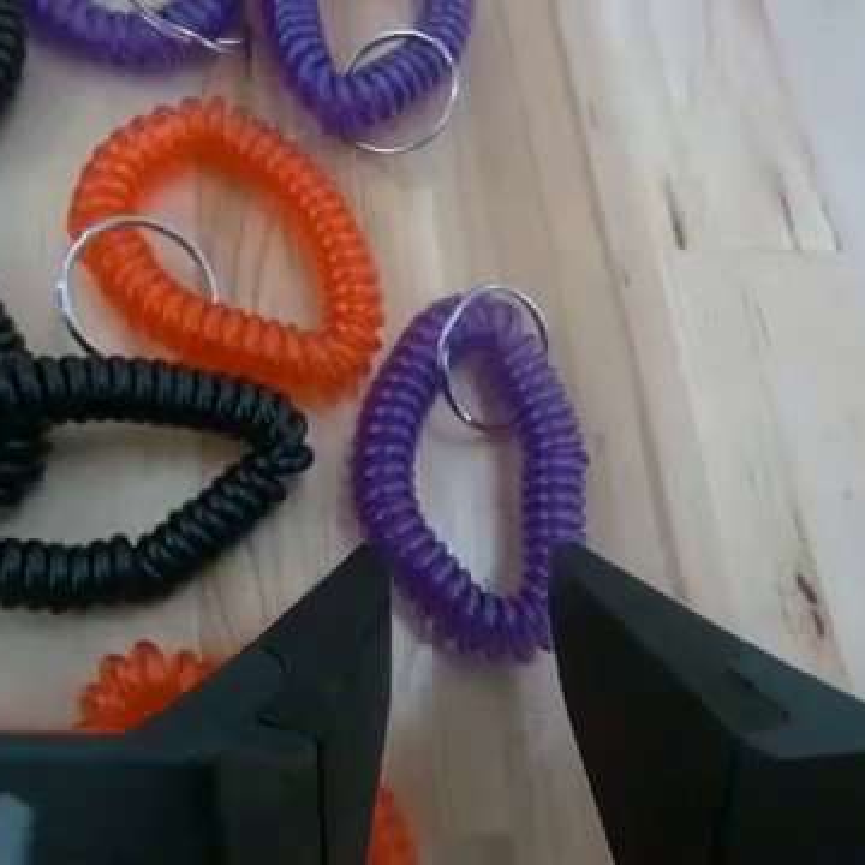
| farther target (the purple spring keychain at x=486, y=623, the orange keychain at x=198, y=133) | The orange keychain. |
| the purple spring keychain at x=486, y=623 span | 56 mm. |
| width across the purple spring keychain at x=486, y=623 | 38 mm. |
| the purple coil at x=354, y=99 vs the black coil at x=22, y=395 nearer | The black coil. |
